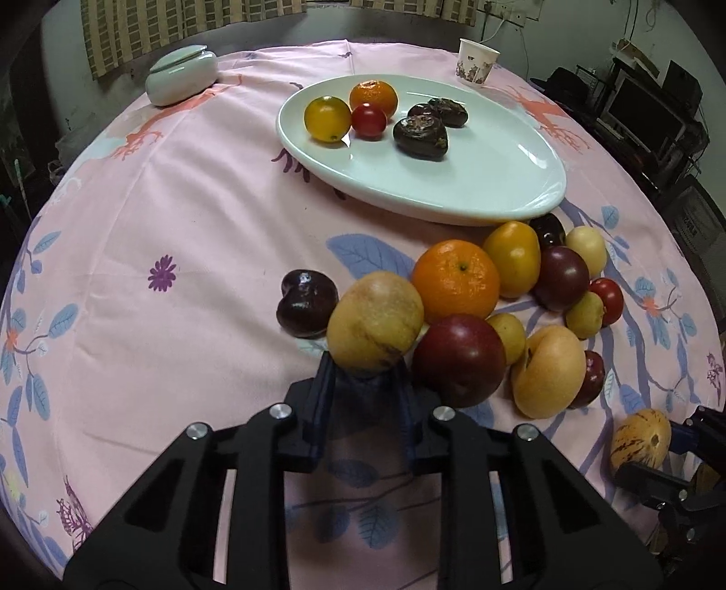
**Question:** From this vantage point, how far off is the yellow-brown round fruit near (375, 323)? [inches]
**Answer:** 3.7 in

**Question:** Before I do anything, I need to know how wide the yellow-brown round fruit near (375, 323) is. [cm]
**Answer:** 3.2 cm

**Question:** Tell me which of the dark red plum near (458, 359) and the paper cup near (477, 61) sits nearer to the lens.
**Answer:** the dark red plum

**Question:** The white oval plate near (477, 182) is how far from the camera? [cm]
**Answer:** 19.9 cm

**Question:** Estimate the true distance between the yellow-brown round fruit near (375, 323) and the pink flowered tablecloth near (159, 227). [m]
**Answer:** 0.181 m

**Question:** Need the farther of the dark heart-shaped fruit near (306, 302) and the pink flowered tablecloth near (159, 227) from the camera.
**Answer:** the pink flowered tablecloth

